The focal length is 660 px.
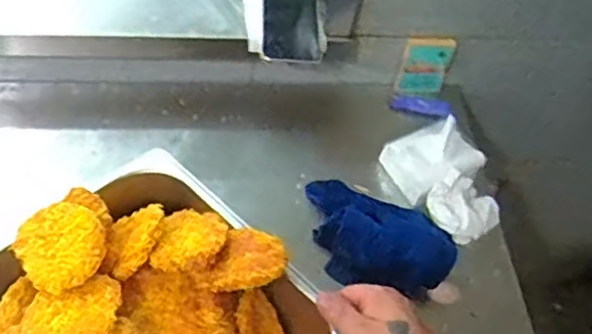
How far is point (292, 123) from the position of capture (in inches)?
38.15

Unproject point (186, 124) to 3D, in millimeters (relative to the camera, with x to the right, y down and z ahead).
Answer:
(-152, -59, 909)

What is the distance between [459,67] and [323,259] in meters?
0.376

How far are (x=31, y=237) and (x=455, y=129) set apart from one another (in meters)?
0.543

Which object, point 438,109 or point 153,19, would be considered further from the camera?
point 438,109

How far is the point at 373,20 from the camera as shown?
907 mm

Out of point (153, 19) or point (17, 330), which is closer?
point (17, 330)

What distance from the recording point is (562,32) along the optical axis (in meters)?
0.974

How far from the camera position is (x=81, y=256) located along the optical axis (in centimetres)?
58.3

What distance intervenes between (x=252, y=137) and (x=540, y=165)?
24.96 inches

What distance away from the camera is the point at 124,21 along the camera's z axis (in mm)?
865

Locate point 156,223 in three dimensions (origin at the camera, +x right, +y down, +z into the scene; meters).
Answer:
(-0.129, 0.052, 0.615)

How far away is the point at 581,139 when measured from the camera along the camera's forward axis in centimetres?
120.7

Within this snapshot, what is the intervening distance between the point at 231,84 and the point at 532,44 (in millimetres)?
448

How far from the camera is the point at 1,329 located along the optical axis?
0.576 m

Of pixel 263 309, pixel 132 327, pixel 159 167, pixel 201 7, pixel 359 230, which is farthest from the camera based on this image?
pixel 201 7

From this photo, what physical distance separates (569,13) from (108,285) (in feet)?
2.419

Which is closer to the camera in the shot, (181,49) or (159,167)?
(159,167)

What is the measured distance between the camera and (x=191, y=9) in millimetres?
894

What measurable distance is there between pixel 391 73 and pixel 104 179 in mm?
435

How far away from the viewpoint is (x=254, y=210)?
0.858 metres

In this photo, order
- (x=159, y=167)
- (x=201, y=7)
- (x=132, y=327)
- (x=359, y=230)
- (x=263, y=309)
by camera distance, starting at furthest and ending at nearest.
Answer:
(x=201, y=7) > (x=359, y=230) > (x=159, y=167) > (x=263, y=309) > (x=132, y=327)

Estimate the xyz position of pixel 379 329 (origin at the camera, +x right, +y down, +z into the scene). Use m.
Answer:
(0.069, 0.136, 0.568)
